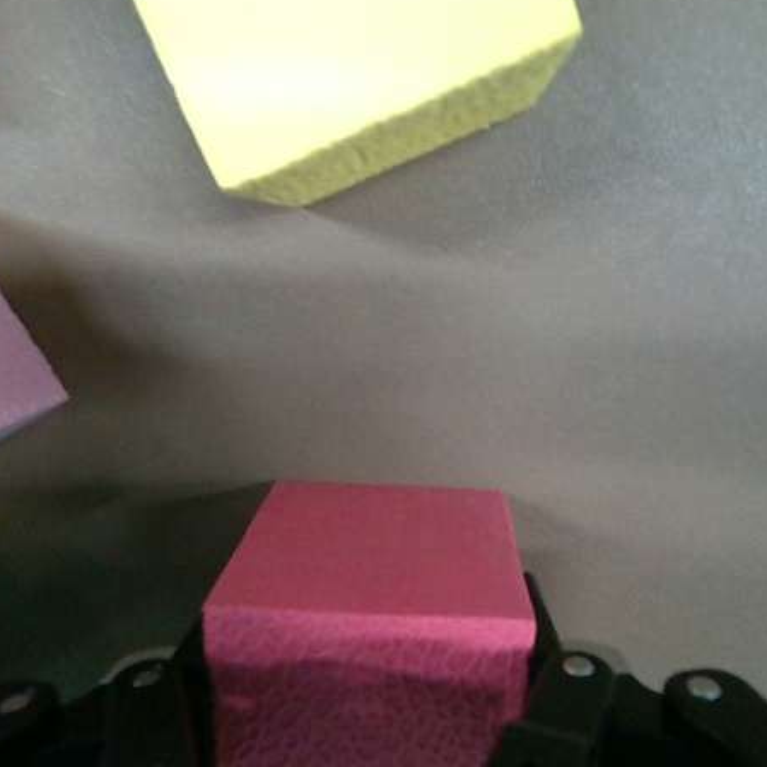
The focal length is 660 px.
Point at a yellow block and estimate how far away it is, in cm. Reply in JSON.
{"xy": [323, 65], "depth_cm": 9.6}
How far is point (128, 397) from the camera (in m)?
0.167
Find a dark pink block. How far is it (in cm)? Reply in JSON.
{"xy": [369, 617], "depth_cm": 11.2}
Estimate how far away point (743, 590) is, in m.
0.173
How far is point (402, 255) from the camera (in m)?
0.158
